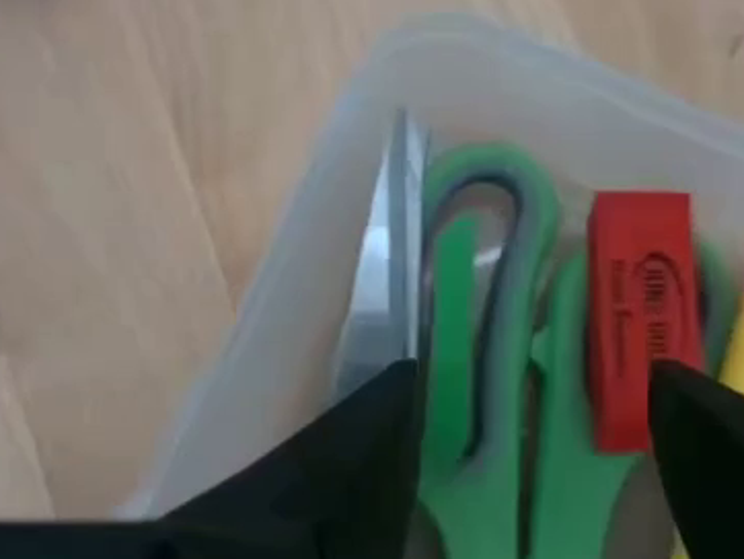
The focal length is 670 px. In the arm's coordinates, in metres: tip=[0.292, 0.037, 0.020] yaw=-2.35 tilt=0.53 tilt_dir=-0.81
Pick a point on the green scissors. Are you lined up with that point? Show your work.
Green scissors: pixel (498, 342)
Spot straight below the gripper: (523, 383)
Offset right in the picture ≈ -0.005 m
Offset up in the picture ≈ 0.008 m
Picture right, in the arm's axes = (cos(yaw), sin(yaw)) = (cos(-2.35), sin(-2.35)) = (-0.703, -0.711)
Picture up, in the arm's axes = (-sin(yaw), cos(yaw)) = (0.711, -0.703)
Move = offset right · picture right + offset up · picture up = -0.005 · (-0.703, -0.711) + 0.008 · (0.711, -0.703) = (0.009, -0.002) m
Target = tip + move = (0.292, 0.037) + (0.009, -0.002) = (0.301, 0.035) m
Length of the move = √(0.009² + (-0.002)²) = 0.009 m
Lined up (within 0.02 m)? 0.009 < 0.02, so yes
